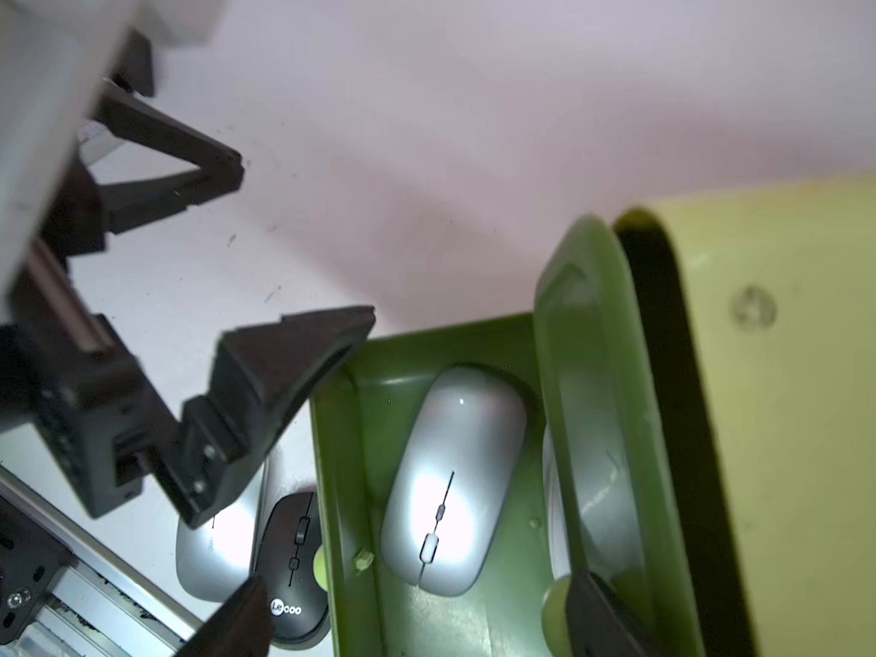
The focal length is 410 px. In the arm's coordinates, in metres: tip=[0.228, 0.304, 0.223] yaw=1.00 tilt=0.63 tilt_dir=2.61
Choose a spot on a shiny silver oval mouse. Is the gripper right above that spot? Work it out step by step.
Shiny silver oval mouse: pixel (452, 481)
Going straight down, the gripper lands at: (434, 509)
Offset right in the image ≈ 0.010 m
Offset up in the image ≈ 0.015 m
Image right, in the arm's axes = (cos(yaw), sin(yaw)) = (cos(1.00), sin(1.00)) = (0.540, 0.841)
Image up, in the arm's axes = (-sin(yaw), cos(yaw)) = (-0.841, 0.540)
Move = offset right × image right + offset up × image up = 0.010 × (0.540, 0.841) + 0.015 × (-0.841, 0.540) = (-0.007, 0.017) m
New position = tip + move = (0.228, 0.304) + (-0.007, 0.017) = (0.221, 0.321) m
Distance to move = √((-0.007)² + 0.017²) = 0.018 m
Lined up (within 0.02 m)? 0.018 < 0.02, so yes
